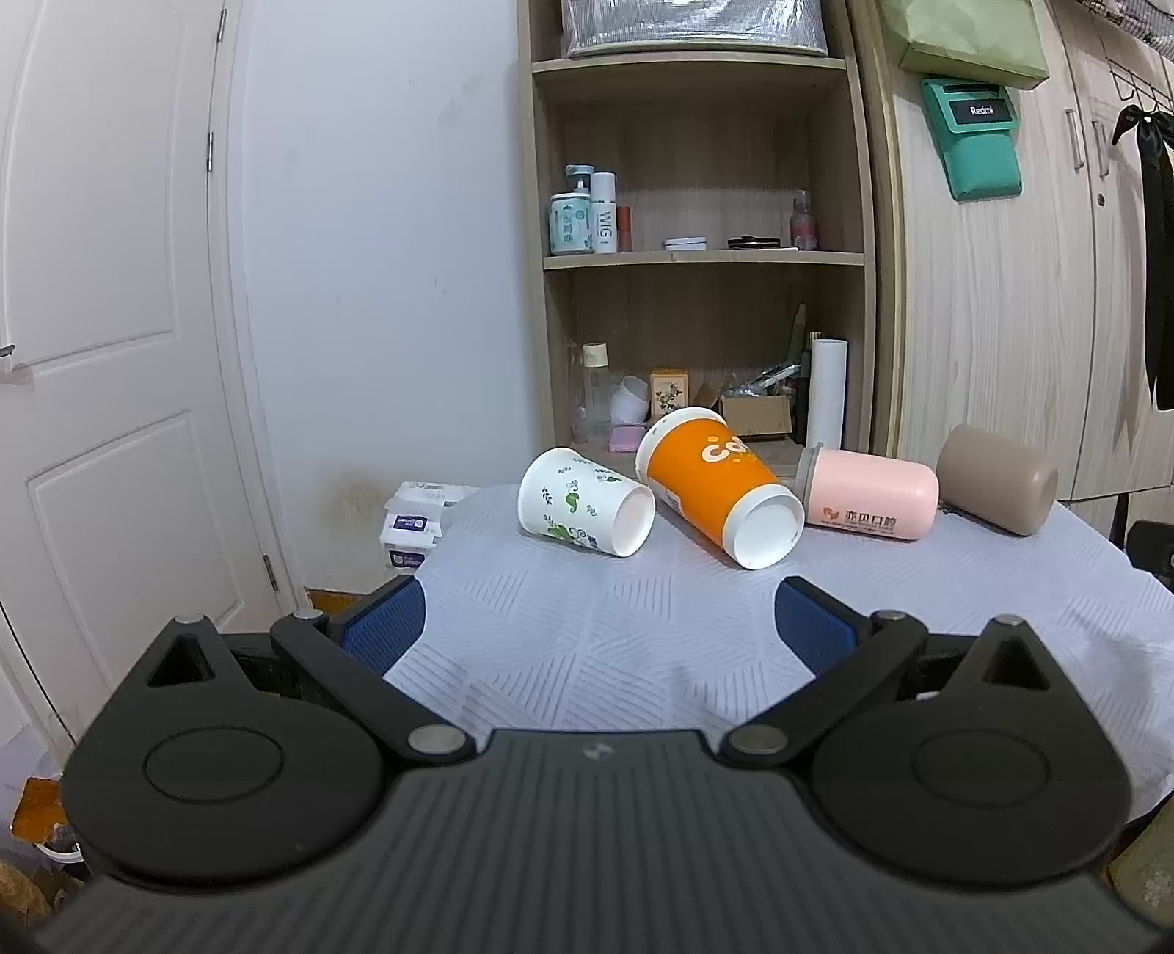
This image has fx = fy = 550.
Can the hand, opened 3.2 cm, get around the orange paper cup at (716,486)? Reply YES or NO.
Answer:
NO
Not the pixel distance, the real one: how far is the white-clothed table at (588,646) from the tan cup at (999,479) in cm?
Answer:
35.6 cm
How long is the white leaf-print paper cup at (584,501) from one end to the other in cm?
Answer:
10.0 cm
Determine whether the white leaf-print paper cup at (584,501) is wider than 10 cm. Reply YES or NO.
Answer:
NO
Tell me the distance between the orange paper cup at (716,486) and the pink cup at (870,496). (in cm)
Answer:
12.2 cm
